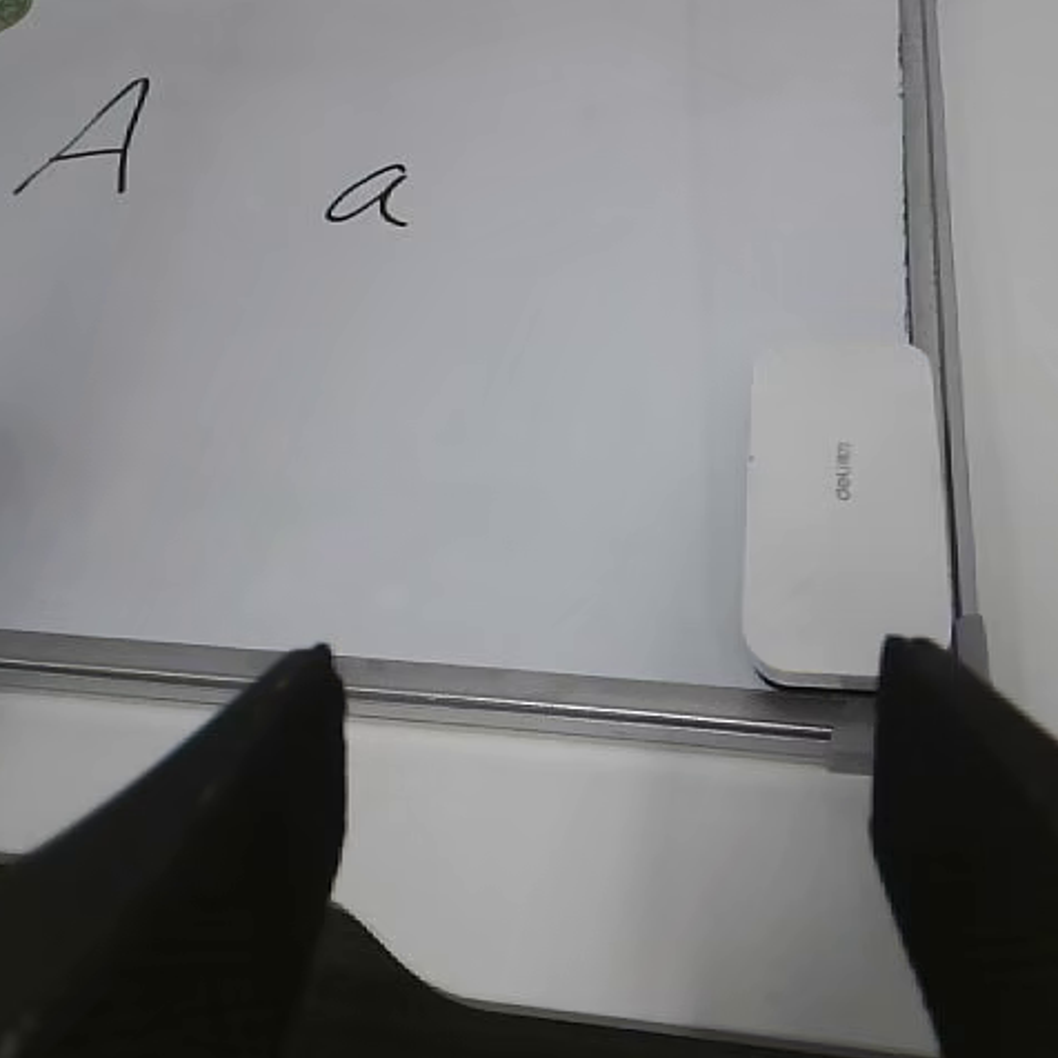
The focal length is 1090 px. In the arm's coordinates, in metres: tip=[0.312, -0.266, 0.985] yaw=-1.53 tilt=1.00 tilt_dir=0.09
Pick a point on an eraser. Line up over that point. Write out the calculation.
Eraser: pixel (843, 514)
Spot straight below the gripper: (653, 1008)
Offset right in the image ≈ 0.068 m
Offset up in the image ≈ 0.135 m
Image right, in the arm's axes = (cos(yaw), sin(yaw)) = (cos(-1.53), sin(-1.53)) = (0.041, -0.999)
Image up, in the arm's axes = (-sin(yaw), cos(yaw)) = (0.999, 0.041)
Move = offset right × image right + offset up × image up = 0.068 × (0.041, -0.999) + 0.135 × (0.999, 0.041) = (0.138, -0.062) m
Goal = tip + move = (0.312, -0.266) + (0.138, -0.062) = (0.450, -0.328) m
Distance to move = √(0.138² + (-0.062)²) = 0.151 m
Lined up before the move (within 0.02 m)? 0.151 ≥ 0.02, so no
